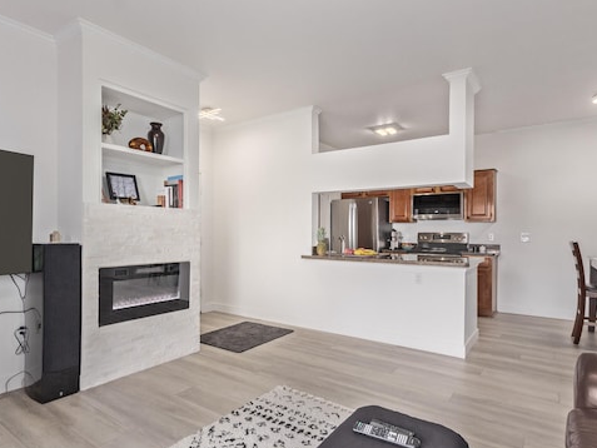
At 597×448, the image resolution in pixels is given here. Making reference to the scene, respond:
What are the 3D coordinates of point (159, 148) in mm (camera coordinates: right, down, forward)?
(-1314, -712, 3575)

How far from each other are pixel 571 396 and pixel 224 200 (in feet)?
14.4

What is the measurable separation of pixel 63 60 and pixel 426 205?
538 centimetres

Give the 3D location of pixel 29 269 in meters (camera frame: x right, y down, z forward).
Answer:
(-1.89, 0.32, 2.56)

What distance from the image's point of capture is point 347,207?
237 inches

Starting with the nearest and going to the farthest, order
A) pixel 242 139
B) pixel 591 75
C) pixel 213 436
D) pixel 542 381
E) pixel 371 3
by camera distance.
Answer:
pixel 213 436 < pixel 371 3 < pixel 542 381 < pixel 591 75 < pixel 242 139

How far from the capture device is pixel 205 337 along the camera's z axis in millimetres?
4332

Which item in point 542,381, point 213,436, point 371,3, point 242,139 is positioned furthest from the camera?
point 242,139

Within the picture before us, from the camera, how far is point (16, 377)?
9.24ft

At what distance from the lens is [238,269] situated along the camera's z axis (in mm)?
5580

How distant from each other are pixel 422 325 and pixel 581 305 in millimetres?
1828

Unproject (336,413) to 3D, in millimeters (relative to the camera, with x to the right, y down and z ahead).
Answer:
(243, 1267, 2609)

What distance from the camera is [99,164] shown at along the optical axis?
2.97 meters

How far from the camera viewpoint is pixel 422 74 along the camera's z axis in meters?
4.02

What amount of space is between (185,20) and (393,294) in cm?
335

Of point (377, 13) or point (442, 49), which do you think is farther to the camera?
point (442, 49)

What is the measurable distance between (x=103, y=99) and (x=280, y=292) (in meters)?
3.15

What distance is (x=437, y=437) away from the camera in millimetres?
1568

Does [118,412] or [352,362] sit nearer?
[118,412]

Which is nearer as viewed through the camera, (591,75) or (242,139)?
(591,75)

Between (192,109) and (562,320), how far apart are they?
18.2 feet

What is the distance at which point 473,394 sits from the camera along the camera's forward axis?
306 cm

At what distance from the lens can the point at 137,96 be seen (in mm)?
3265
